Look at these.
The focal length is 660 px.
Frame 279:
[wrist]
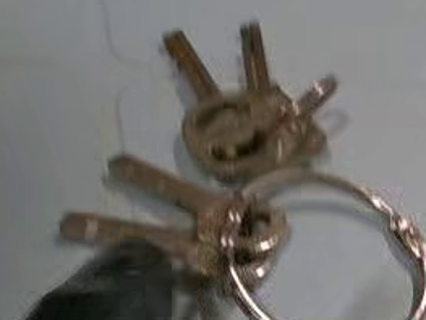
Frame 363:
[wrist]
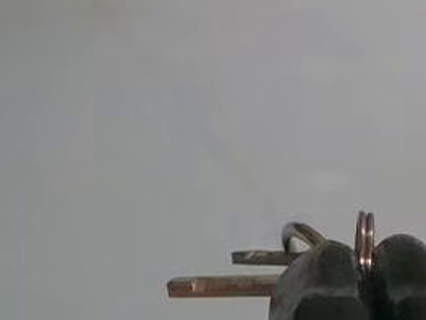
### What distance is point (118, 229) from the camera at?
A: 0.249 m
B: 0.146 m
A

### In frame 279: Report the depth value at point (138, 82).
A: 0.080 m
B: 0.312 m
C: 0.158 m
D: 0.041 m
C

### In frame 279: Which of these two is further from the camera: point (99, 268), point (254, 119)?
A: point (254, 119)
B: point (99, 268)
A

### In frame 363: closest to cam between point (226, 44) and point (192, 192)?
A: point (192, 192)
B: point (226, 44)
A

